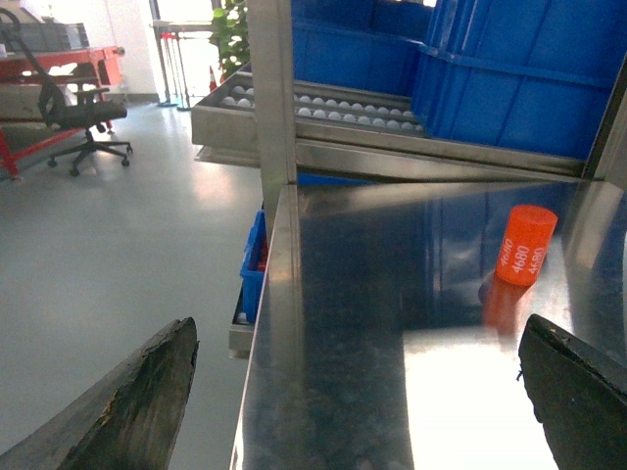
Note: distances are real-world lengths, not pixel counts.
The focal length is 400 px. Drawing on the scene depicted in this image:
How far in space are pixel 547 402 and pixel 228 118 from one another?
0.708 meters

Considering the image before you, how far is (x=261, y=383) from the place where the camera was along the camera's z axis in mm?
333

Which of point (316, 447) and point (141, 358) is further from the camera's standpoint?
point (316, 447)

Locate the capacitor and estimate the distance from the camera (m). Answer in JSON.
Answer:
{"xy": [525, 246], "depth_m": 0.430}

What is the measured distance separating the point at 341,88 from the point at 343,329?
921 mm

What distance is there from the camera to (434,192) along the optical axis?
27.20 inches

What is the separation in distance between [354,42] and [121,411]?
1.233 metres

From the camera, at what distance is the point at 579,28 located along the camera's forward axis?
0.692 m

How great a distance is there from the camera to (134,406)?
7.3 centimetres

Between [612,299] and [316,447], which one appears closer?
[316,447]

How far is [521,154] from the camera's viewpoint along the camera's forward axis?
761 mm

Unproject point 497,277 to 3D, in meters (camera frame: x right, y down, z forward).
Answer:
(0.210, 0.042, 0.465)

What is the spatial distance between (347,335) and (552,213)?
0.262m

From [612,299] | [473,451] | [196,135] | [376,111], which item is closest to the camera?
[473,451]

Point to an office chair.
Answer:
(83,107)

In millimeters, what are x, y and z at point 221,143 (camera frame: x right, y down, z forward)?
(-186, -186, 735)

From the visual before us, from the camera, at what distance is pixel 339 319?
16.00 inches

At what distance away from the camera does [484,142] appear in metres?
0.805

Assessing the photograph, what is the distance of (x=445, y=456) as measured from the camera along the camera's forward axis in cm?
27.7
